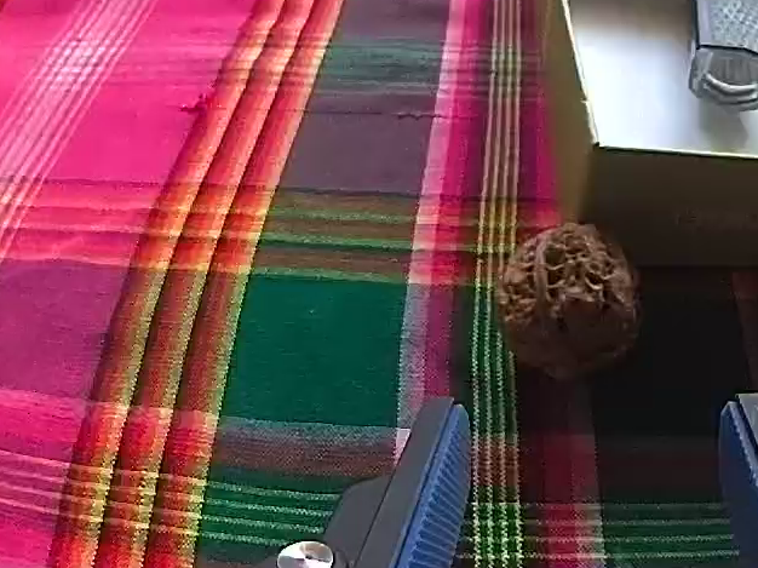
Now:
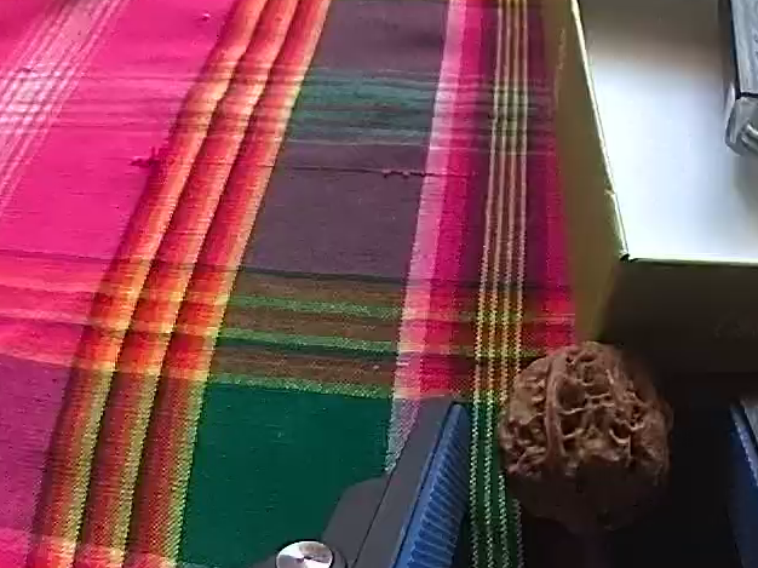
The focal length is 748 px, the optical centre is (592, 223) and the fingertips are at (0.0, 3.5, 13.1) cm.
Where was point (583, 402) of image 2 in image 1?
[565, 260]
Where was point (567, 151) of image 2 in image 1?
[553, 93]
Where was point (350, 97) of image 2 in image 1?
[368, 57]
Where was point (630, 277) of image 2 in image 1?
[601, 164]
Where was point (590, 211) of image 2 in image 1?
[570, 127]
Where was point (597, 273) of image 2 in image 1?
[575, 165]
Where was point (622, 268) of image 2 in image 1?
[595, 155]
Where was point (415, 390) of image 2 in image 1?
[427, 277]
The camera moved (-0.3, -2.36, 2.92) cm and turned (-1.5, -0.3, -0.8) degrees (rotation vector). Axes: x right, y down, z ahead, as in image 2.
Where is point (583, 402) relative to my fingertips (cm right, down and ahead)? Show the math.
Same point in image 1: (565, 260)
Lens distortion: small
With the camera's turn undone = (565, 260) rotated by (1.5, 0.3, 0.8) degrees = (569, 240)
Parallax in y = 240 − 402 = -162 px
Pixels from centre = 240 − 223 = 17 px
Depth = (focal length × move down − pixels from centre × move ahead) / parallax = (748 × (-2.36) − 17 × 2.92) / (-162) = (-1765.28 − 49.64) / (-162) = -1814.92 / (-162) = 11.2 cm
Right of the camera = (x − centre x) × depth / focal length = (583 − 592) × 11.2 / 748 = -0.1 cm
Down from the camera = (y − centre y) × depth / focal length = (402 − 223) × 11.2 / 748 = 2.7 cm
Offset = (right, down, depth) − fingertips = (-0.1, 2.7, 11.2) − (0.0, 3.5, 13.1) = (-0.1, -0.8, -1.9) cm
Between the fingers? maybe
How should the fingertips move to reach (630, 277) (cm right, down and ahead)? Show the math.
Same point in image 1: (601, 164)
Lens distortion: small
With the camera's turn undone = (601, 164) rotated by (1.5, 0.3, 0.8) degrees = (606, 144)
Parallax in y = 144 − 277 = -133 px
Pixels from centre = 144 − 223 = -79 px
Depth = (focal length × move down − pixels from centre × move ahead) / parallax = (748 × (-2.36) − (-79) × 2.92) / (-133) = (-1765.28 − (-230.68)) / (-133) = -1534.6 / (-133) = 11.5 cm
Right of the camera = (x − centre x) × depth / focal length = (630 − 592) × 11.5 / 748 = 0.6 cm
Down from the camera = (y − centre y) × depth / focal length = (277 − 223) × 11.5 / 748 = 0.8 cm
Offset = (right, down, depth) − fingertips = (0.6, 0.8, 11.5) − (0.0, 3.5, 13.1) = (0.6, -2.7, -1.6) cm
Between the fingers? no
